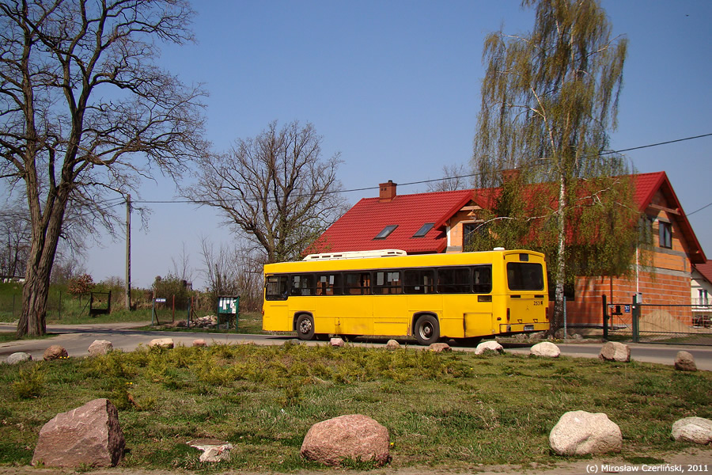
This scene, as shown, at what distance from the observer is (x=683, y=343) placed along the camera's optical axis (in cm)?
2241

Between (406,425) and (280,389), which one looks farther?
(280,389)

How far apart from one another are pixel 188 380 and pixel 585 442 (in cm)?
744

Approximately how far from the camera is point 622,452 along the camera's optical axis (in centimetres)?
659

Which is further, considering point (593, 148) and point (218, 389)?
point (593, 148)

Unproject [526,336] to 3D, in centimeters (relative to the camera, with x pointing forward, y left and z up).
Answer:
(2688, -715, -416)

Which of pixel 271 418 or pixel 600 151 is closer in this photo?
pixel 271 418

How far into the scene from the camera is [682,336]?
2559 centimetres

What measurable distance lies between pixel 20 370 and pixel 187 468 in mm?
6826

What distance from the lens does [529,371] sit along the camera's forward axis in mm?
12555

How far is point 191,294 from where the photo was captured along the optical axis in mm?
51781

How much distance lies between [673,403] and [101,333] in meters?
26.3

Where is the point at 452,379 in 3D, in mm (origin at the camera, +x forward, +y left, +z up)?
(11375, -1705, -2520)

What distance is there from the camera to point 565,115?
2509 cm

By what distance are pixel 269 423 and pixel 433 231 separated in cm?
2996

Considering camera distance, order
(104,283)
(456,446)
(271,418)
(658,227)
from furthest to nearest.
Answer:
1. (104,283)
2. (658,227)
3. (271,418)
4. (456,446)

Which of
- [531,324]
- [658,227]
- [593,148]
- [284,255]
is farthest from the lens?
[284,255]

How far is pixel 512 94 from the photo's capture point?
26656mm

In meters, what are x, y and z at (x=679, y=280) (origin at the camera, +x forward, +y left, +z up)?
(35.12, -17.71, -2.36)

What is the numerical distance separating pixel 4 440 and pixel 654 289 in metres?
31.9

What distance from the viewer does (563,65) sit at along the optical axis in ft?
84.8

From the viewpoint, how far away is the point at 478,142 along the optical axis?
89.9 ft

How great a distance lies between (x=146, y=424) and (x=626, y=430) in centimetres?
572
